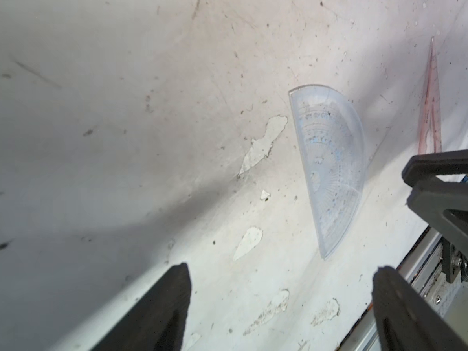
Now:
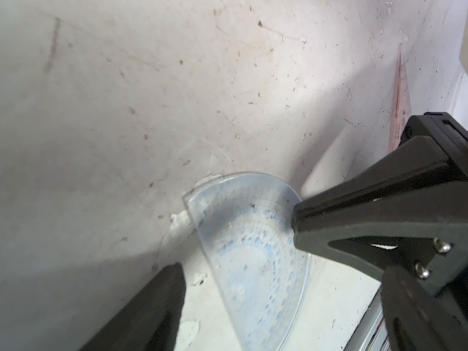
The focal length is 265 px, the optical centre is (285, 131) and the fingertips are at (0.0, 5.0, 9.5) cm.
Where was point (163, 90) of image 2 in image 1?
[255, 43]
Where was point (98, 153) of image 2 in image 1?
[214, 81]
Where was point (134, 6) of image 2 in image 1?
out of view
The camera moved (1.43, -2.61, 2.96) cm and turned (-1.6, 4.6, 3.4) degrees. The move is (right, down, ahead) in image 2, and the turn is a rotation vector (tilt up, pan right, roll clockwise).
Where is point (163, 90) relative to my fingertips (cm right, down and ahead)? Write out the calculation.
Same point in image 1: (255, 43)
Lens distortion: small
Corrected for the turn = (255, 43) rotated by (1.6, -4.6, -3.4) degrees = (227, 36)
Shift in x = 227 - 163 = 64 px
Pixels from centre = 227 - 285 = -58 px
Depth = (focal length · move right - pixels from centre · move ahead) / shift = (265 · 1.43 - (-58) · 2.96) / 64 = (378.95 - (-171.68)) / 64 = 550.63 / 64 = 8.6 cm
Right of the camera = (x - centre x) · depth / focal length = (163 - 285) · 8.6 / 265 = -4.0 cm
Down from the camera = (y - centre y) · depth / focal length = (90 - 131) · 8.6 / 265 = -1.3 cm
From the fingertips = (right, down, depth) - fingertips = (-4.0, -1.3, 8.6) - (0.0, 5.0, 9.5) = (-4.0, -6.3, -0.9) cm
Between the fingers? no
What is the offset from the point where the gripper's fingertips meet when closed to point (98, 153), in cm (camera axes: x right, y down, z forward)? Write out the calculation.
Same point in image 1: (214, 81)
Lens distortion: small
Corrected for the turn = (214, 81) rotated by (1.6, -4.6, -3.4) degrees = (187, 77)
Shift in x = 187 - 98 = 89 px
Pixels from centre = 187 - 285 = -98 px
Depth = (focal length · move right - pixels from centre · move ahead) / shift = (265 · 1.43 - (-98) · 2.96) / 89 = (378.95 - (-290.08)) / 89 = 669.03 / 89 = 7.5 cm
Right of the camera = (x - centre x) · depth / focal length = (98 - 285) · 7.5 / 265 = -5.3 cm
Down from the camera = (y - centre y) · depth / focal length = (153 - 131) · 7.5 / 265 = 0.6 cm
From the fingertips = (right, down, depth) - fingertips = (-5.3, 0.6, 7.5) - (0.0, 5.0, 9.5) = (-5.3, -4.4, -2.0) cm
Between the fingers? no
